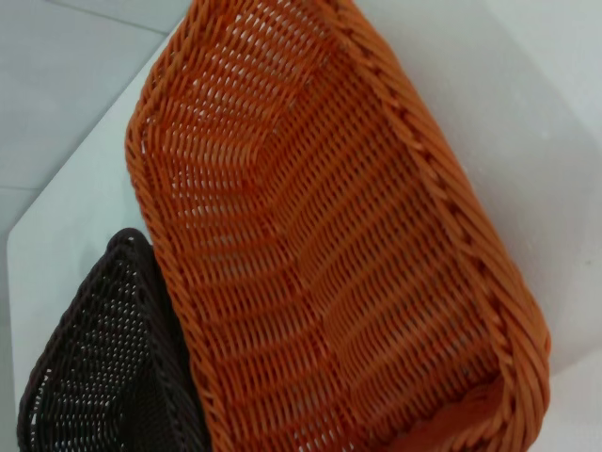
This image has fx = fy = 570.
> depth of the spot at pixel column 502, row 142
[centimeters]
29 cm.
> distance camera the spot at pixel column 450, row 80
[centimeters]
32 cm.
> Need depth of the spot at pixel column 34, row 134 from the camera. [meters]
0.59 m.
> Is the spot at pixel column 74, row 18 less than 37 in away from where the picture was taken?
Yes.
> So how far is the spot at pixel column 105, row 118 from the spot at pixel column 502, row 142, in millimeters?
426 mm.
